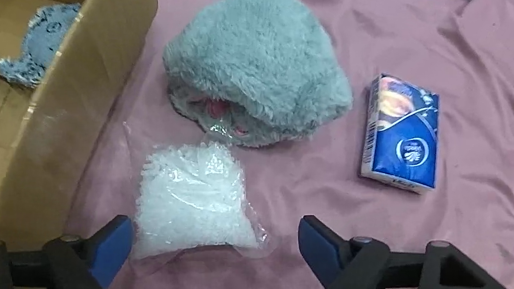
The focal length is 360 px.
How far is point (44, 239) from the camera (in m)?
0.15
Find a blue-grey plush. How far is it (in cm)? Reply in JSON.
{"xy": [43, 40], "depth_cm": 19.3}
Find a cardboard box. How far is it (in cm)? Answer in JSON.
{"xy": [105, 47], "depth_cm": 15.7}
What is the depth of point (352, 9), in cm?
24.6
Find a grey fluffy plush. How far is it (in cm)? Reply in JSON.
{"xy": [258, 69], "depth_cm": 16.2}
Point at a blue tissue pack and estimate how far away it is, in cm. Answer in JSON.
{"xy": [402, 139], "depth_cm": 20.2}
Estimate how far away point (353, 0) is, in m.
0.26
